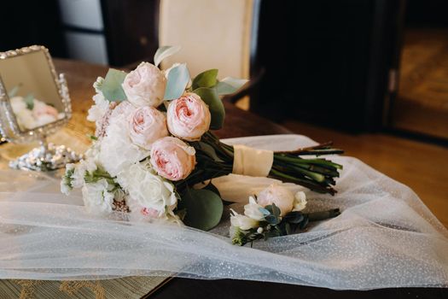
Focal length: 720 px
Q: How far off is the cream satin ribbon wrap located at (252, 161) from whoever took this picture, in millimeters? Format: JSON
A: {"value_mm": 1027}
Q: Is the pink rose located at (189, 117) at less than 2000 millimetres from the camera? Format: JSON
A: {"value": true}
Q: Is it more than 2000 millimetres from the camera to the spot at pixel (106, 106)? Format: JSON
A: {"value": false}
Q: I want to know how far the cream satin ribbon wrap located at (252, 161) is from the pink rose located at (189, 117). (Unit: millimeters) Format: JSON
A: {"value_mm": 159}
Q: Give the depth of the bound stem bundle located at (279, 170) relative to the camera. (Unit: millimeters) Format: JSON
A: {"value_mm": 1058}
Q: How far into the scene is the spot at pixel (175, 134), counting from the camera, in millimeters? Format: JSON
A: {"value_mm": 922}
